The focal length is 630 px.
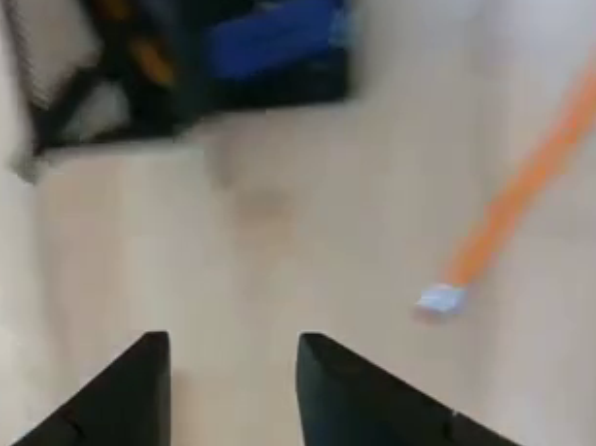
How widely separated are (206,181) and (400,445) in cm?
21.7

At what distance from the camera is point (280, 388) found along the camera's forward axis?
0.301m

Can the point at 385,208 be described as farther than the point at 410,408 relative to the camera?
Yes

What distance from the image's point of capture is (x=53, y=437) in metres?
0.063

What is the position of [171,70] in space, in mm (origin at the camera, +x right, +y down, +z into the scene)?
(-47, -56, 230)

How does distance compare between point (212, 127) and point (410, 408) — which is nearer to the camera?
point (410, 408)

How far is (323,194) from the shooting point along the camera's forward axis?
0.273m

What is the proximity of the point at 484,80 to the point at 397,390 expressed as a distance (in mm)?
194

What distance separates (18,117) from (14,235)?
5.9 centimetres

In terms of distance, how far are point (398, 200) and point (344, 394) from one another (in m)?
0.193

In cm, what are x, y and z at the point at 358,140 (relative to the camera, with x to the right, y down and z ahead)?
(2.3, -3.3, 26.6)

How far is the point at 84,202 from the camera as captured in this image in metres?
0.286

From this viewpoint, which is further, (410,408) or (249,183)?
(249,183)

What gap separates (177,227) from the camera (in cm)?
28.4

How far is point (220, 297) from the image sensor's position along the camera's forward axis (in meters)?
0.292

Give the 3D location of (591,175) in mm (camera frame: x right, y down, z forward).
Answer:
(108, -17, 261)

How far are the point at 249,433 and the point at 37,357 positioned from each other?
118 mm

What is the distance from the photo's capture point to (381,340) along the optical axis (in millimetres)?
289

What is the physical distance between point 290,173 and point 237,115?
0.033 m

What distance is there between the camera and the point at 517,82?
0.834ft

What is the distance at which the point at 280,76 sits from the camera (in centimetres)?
23.4
